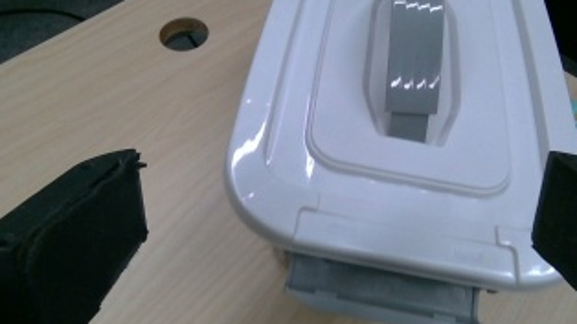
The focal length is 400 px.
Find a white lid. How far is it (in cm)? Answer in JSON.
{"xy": [353, 194], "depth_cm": 17.8}
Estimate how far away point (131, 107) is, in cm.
35.3
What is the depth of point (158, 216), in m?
0.302
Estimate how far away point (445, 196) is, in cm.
18.2
